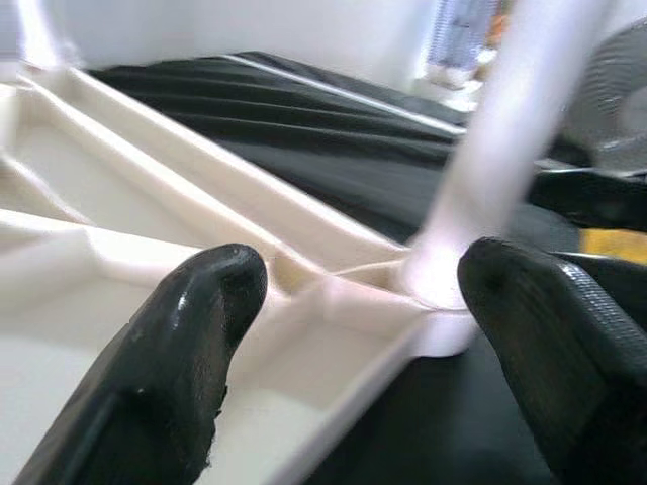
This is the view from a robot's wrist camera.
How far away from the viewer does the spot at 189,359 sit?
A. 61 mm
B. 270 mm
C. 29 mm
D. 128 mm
A
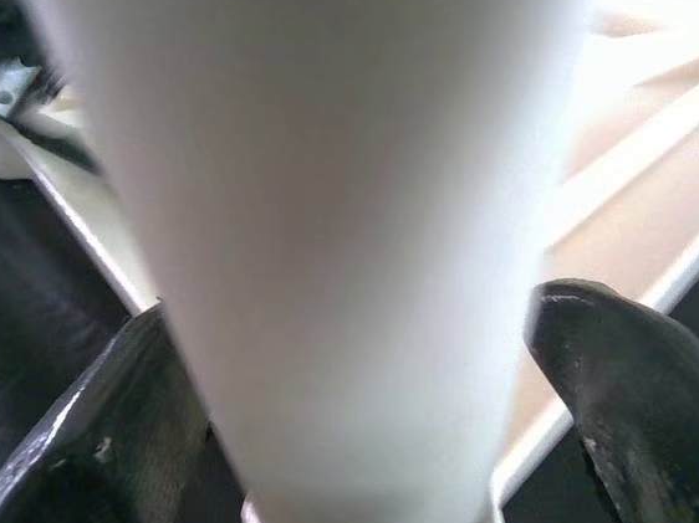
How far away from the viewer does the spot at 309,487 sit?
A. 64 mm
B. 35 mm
A
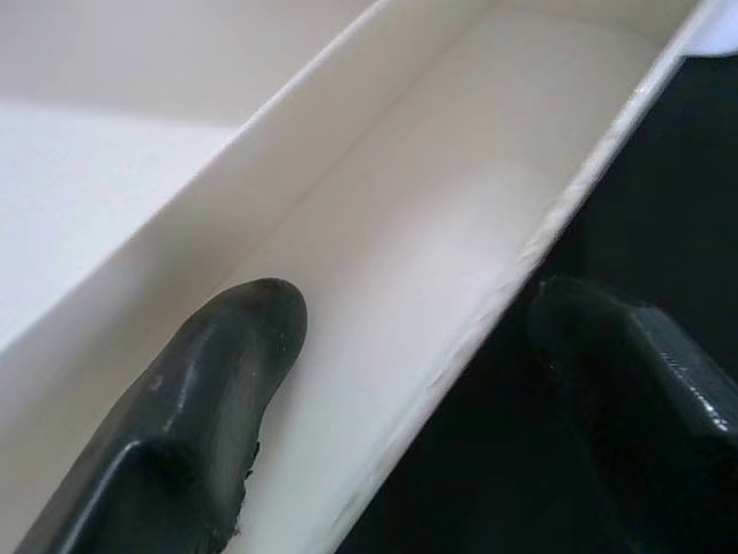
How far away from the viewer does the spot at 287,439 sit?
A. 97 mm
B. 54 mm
A
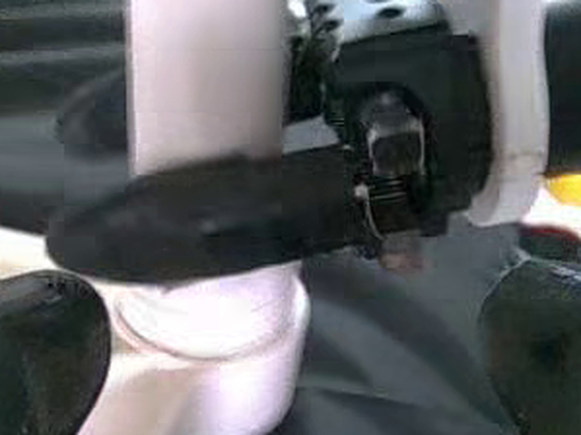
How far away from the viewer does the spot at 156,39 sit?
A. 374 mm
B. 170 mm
B
